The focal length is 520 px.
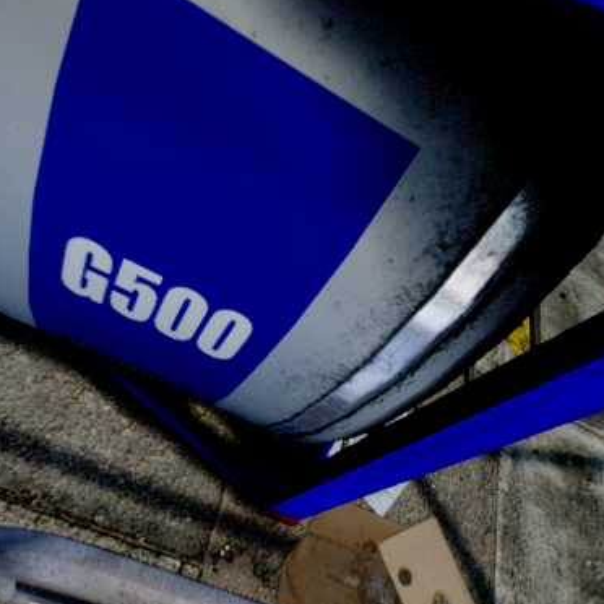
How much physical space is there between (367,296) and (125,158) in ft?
2.27

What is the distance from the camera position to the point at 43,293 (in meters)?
1.74

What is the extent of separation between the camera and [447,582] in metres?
3.30

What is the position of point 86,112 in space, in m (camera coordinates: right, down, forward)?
(-0.48, -0.42, 1.20)

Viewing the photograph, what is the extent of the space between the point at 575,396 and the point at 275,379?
36.4 inches

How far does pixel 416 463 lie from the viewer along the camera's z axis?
1952mm

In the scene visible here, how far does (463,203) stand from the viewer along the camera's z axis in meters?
1.23

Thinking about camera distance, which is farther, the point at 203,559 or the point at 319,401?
the point at 203,559

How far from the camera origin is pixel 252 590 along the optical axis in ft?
9.24

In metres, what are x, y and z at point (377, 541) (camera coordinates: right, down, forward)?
(0.48, 1.51, 3.24)

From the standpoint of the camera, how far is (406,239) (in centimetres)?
129

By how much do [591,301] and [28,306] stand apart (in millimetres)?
5581

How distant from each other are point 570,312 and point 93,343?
4883 millimetres

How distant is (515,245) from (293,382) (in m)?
0.85

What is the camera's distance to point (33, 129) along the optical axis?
125 cm

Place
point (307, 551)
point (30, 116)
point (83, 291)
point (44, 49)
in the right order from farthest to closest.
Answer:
point (307, 551) > point (83, 291) > point (30, 116) > point (44, 49)

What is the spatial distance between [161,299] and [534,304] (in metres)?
1.07

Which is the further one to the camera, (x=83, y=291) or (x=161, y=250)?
(x=83, y=291)

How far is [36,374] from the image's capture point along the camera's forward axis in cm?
290

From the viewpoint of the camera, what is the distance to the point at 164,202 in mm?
1316

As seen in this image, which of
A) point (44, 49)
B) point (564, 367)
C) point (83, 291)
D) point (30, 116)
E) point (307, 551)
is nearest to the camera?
point (44, 49)

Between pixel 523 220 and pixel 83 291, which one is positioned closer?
pixel 523 220

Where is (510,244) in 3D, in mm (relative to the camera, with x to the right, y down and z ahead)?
(523, -144, 1268)
